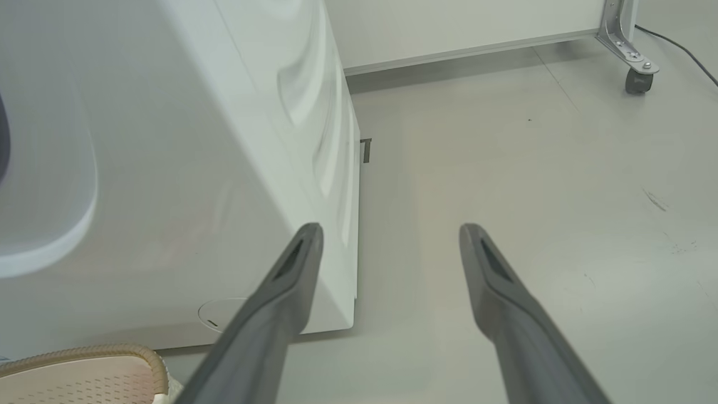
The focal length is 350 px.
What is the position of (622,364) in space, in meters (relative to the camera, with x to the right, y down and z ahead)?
(0.280, 0.172, 0.339)

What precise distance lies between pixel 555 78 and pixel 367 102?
441mm

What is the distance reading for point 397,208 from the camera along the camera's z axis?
1.964ft

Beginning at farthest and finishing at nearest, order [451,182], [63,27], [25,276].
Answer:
[451,182], [25,276], [63,27]

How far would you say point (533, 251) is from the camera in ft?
1.54

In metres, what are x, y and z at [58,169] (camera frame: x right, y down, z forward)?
(-0.225, -0.024, 0.269)

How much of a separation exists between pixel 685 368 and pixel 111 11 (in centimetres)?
54.8

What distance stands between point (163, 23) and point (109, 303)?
0.31m

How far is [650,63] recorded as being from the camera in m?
0.66

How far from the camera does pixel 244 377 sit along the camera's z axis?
63 millimetres

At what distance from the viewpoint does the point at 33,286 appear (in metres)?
0.34

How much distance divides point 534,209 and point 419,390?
1.070ft

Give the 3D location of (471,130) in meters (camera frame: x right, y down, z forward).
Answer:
(0.229, -0.147, 0.717)

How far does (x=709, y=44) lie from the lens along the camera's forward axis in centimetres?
75.6

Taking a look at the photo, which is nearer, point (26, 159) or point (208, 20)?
point (208, 20)

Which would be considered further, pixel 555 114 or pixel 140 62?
pixel 555 114

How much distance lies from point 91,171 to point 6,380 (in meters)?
0.28

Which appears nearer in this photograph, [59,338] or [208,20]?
[208,20]

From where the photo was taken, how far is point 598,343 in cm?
36.1

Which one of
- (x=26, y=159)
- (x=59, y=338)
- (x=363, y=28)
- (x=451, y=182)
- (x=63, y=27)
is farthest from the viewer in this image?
(x=363, y=28)

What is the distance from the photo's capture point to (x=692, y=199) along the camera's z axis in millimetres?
471

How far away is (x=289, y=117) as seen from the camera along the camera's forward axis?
33.2 cm

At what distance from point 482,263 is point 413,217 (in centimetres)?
48.4
